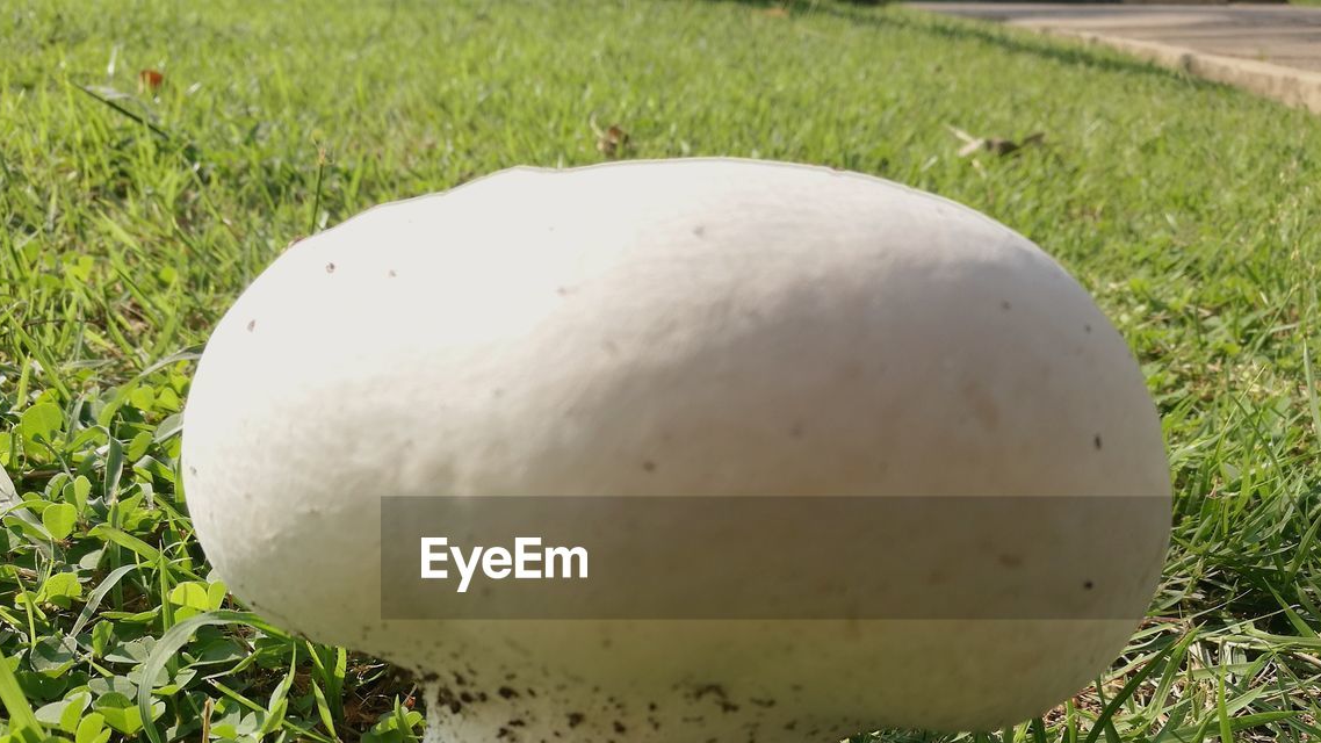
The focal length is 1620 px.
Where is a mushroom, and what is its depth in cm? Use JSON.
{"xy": [681, 412], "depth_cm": 19.5}
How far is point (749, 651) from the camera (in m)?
0.208
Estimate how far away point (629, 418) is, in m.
0.195
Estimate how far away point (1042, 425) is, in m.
0.205
